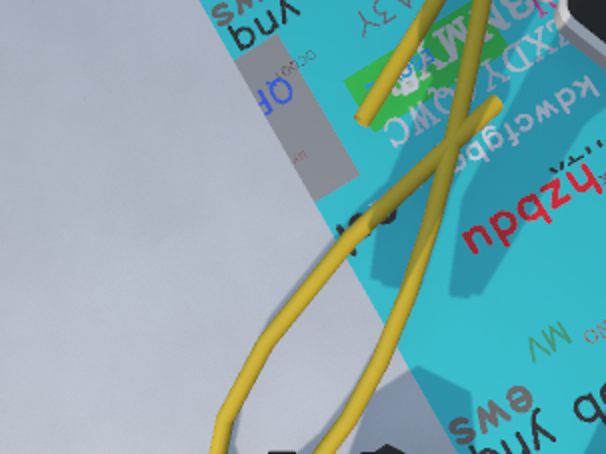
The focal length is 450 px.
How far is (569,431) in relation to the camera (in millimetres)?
120

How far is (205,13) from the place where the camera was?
7.54 inches

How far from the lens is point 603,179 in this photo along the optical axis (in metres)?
0.137

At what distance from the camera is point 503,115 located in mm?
151

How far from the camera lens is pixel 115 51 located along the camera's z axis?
7.79 inches

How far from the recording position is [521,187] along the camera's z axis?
5.65 inches

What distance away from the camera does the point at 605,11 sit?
142 millimetres

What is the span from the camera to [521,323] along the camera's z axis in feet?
0.435
